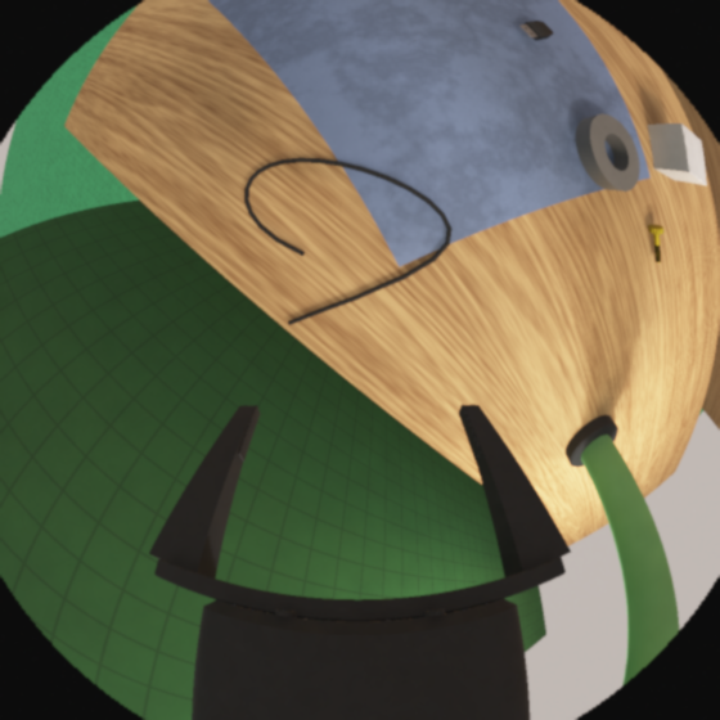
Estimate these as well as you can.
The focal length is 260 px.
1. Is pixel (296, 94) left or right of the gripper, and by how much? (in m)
left by 0.043 meters
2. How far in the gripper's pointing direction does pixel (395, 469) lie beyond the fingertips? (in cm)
19.3 centimeters
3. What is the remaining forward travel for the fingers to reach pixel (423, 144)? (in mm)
108 millimeters
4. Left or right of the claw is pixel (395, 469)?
right
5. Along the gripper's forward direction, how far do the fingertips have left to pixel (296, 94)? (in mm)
117 millimeters
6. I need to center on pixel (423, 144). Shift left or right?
right
